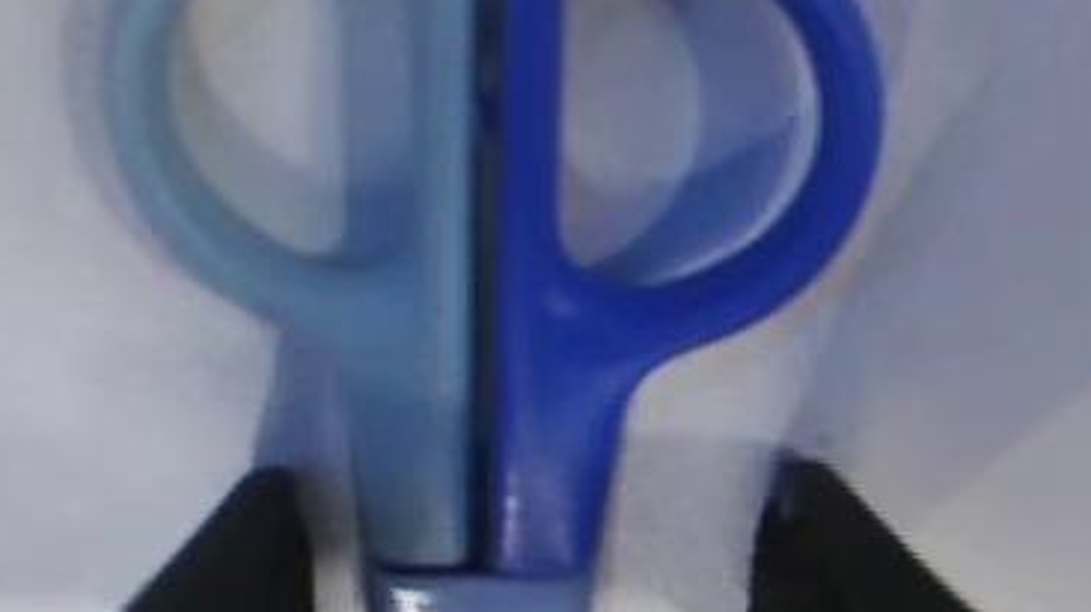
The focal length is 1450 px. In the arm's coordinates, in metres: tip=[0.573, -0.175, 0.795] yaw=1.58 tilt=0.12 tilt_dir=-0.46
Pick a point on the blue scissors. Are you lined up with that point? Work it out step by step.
Blue scissors: at (489, 292)
Going straight down, the gripper lands at: (523, 508)
Gap right in the picture ≈ -0.002 m
Gap up in the picture ≈ 0.024 m
Picture right, in the arm's axes = (cos(yaw), sin(yaw)) = (cos(1.58), sin(1.58)) = (-0.009, 1.000)
Picture up, in the arm's axes = (-sin(yaw), cos(yaw)) = (-1.000, -0.009)
Move = gap right * picture right + gap up * picture up = -0.002 * (-0.009, 1.000) + 0.024 * (-1.000, -0.009) = (-0.024, -0.002) m
New position = tip + move = (0.573, -0.175) + (-0.024, -0.002) = (0.549, -0.177) m
Distance to move = sqrt((-0.024)^2 + (-0.002)^2) = 0.024 m
Lined up (within 0.02 m)? 0.024 >= 0.02, so no
